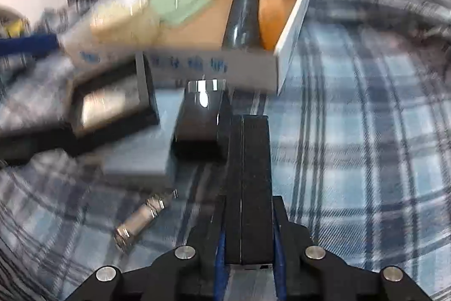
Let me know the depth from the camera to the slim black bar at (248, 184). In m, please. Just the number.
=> 0.105
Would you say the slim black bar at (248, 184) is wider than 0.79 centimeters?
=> Yep
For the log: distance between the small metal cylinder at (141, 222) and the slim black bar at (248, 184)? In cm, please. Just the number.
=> 7.5
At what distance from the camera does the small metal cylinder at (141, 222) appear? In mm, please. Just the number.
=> 136
